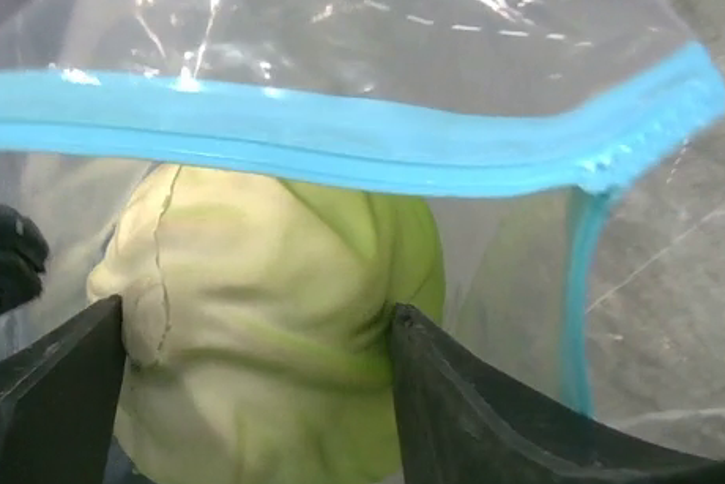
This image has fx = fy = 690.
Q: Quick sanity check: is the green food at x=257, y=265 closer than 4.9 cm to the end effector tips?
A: Yes.
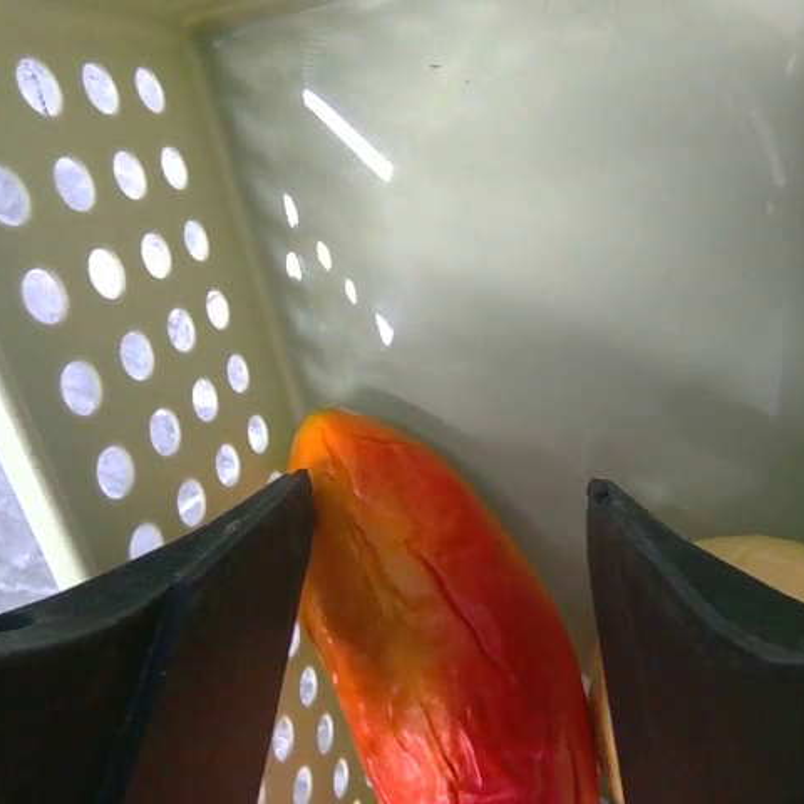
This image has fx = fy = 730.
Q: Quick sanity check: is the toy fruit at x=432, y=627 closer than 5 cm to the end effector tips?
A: Yes.
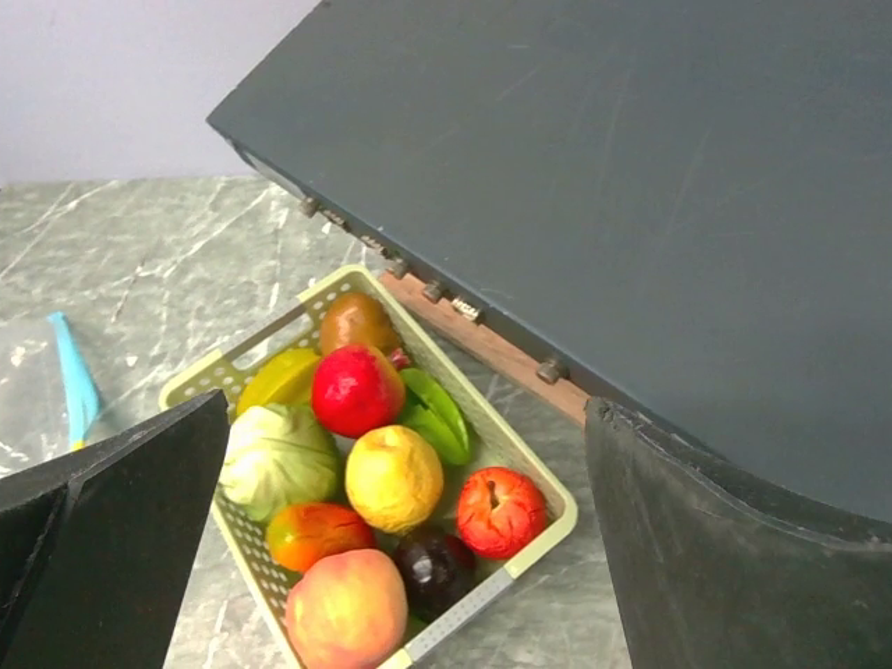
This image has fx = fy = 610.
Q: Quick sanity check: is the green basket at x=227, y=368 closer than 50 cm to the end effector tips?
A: Yes.
